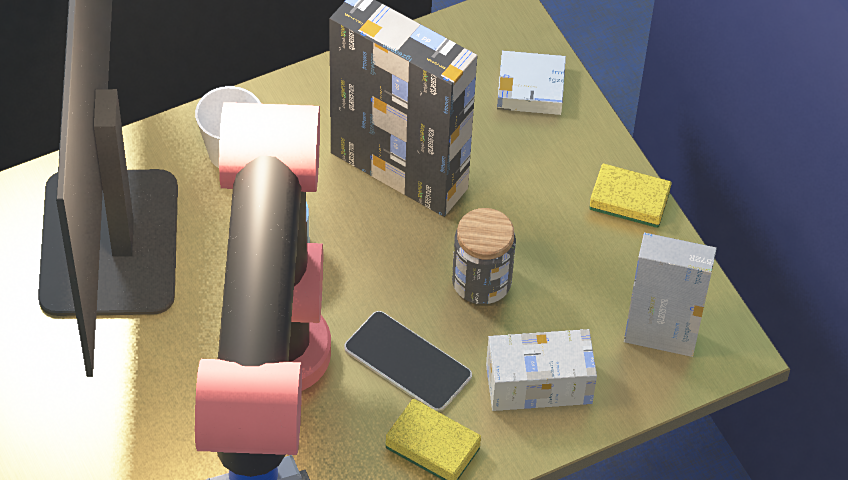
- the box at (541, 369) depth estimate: 289 cm
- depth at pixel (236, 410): 242 cm
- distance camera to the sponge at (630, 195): 310 cm
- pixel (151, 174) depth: 312 cm
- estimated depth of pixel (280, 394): 242 cm
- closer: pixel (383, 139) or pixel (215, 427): pixel (215, 427)
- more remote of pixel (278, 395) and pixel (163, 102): pixel (163, 102)
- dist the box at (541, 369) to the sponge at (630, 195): 32 cm
